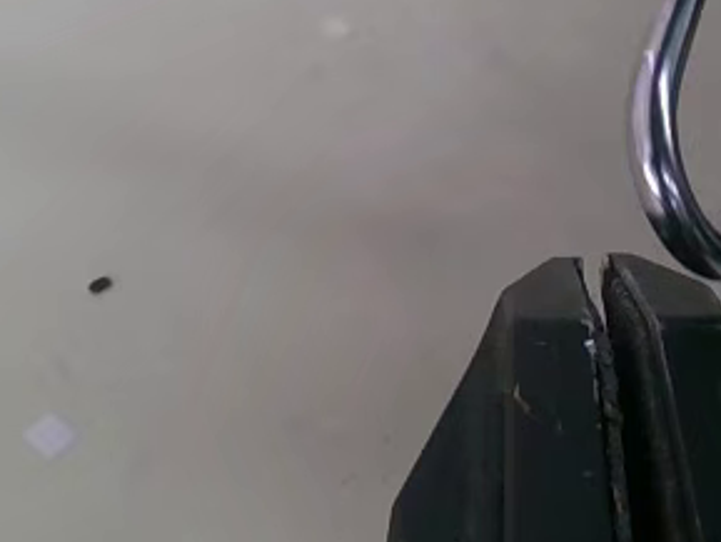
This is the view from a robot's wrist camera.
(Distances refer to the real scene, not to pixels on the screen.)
(1) Give an estimate of the distance between the spot at [644, 288] and the spot at [550, 465].
Solution: About 2.5 cm.
(2) Given the spot at [358, 91] and the spot at [644, 288], return the one farther from the camera.
Solution: The spot at [358, 91].
(3) The spot at [550, 465] nearer to the lens than the spot at [230, 425]? Return a boolean.
Solution: True
(4) Measure the straight-line distance from the spot at [460, 201] to the spot at [358, 91].
Solution: About 3.0 cm.
(5) Let me know the depth of the spot at [163, 121].
Solution: About 17.0 cm.
